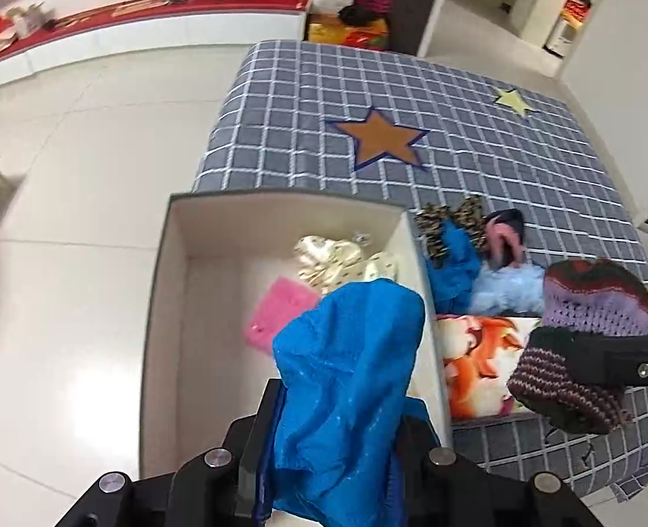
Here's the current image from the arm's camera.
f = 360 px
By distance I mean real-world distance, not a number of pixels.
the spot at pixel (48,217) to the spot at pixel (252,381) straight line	1.197 m
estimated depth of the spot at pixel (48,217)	0.996 m
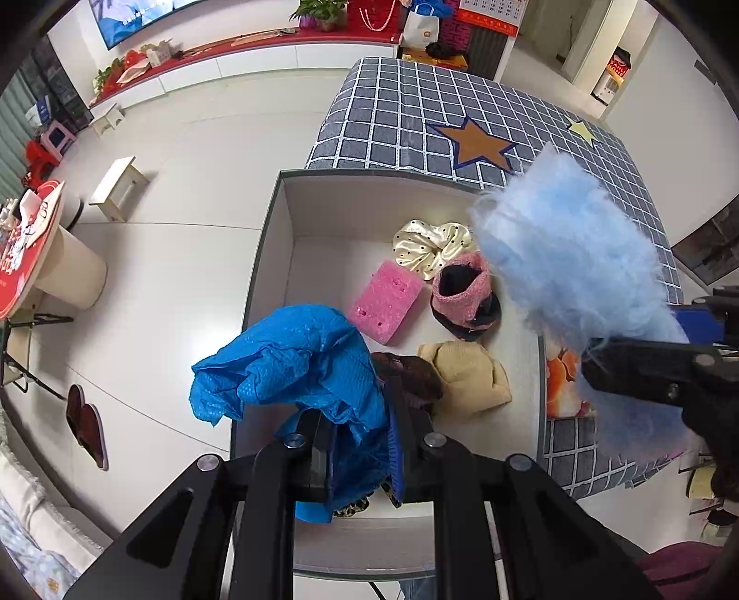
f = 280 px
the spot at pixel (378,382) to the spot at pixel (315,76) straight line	1.869 m
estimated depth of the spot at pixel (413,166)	0.329 m
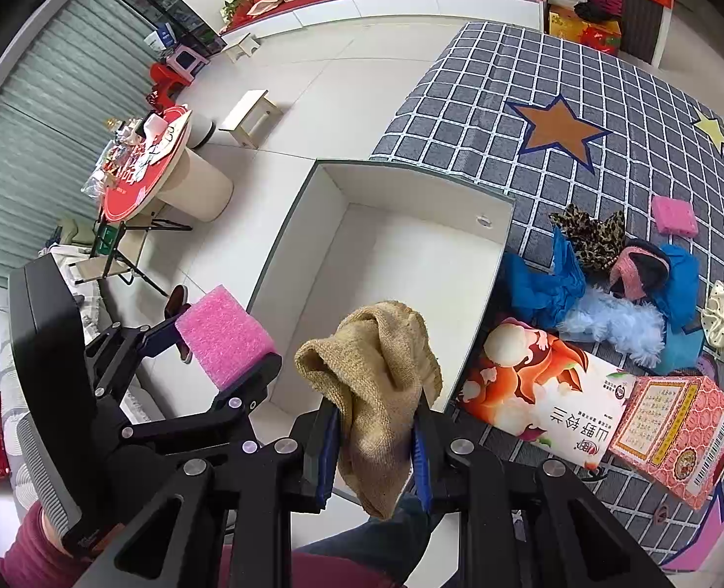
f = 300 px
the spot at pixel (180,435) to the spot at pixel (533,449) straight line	0.308 m
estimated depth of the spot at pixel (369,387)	0.096 m
